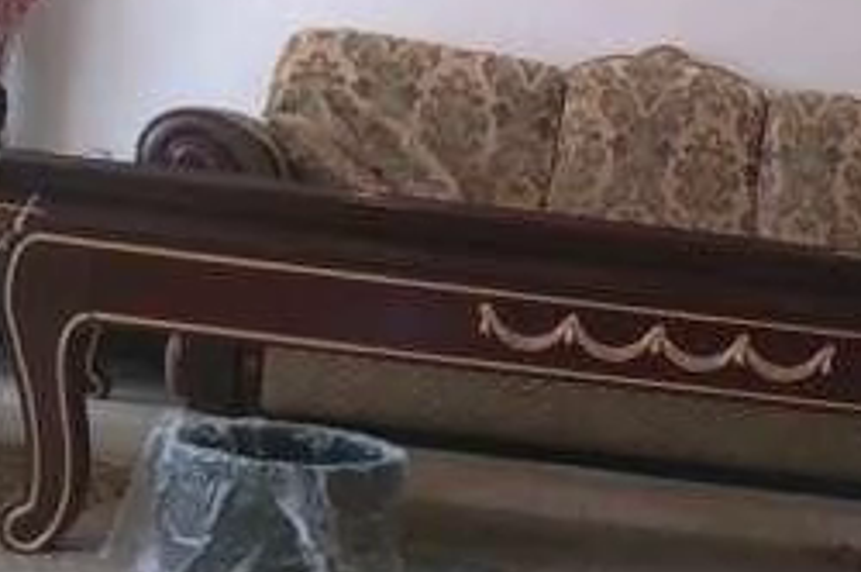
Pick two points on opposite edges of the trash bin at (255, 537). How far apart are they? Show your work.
Physical span ~ 24.9 cm
Edges: (123, 509), (396, 568)
Span in pixels = sqrt((396 - 123)**2 + (568 - 509)**2) = 279 px
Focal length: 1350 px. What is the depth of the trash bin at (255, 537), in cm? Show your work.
Distance from the camera = focal length * physical span / span in pixels = 1350 * 24.9 / 279 = 120.5 cm
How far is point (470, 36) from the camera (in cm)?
377.0
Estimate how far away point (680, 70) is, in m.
3.552
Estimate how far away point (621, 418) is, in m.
2.811
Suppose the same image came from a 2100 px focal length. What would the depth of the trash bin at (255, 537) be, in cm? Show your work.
Distance from the camera = focal length * physical span / span in pixels = 2100 * 24.9 / 279 = 187.4 cm
